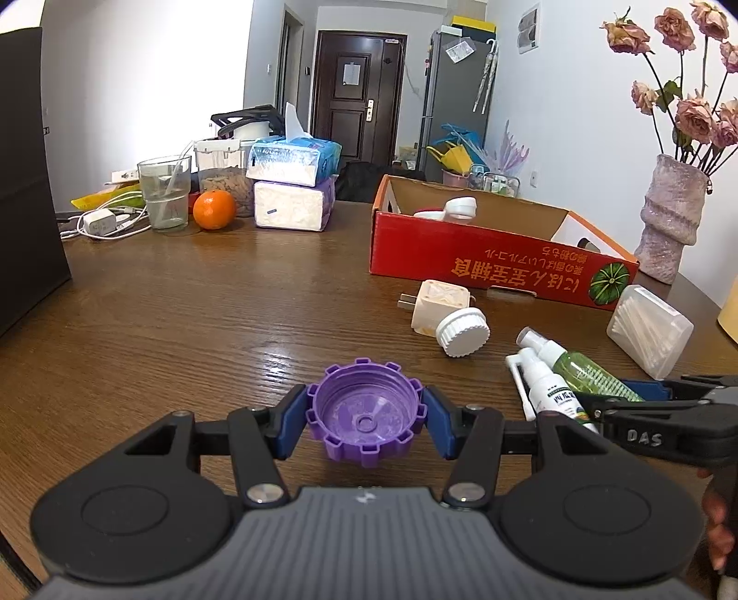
**Question:** Could you tell me how far apart the surface at (184, 201) and the surface at (313, 107) really are? A rough figure will do.
**Answer:** 15 ft

**Question:** Judge whether the surface at (507, 148) lies more than 3.4 ft away from the camera.
**Answer:** yep

**Question:** what depth is the surface at (261, 103) at
A rough figure will do.
**Answer:** 8 ft

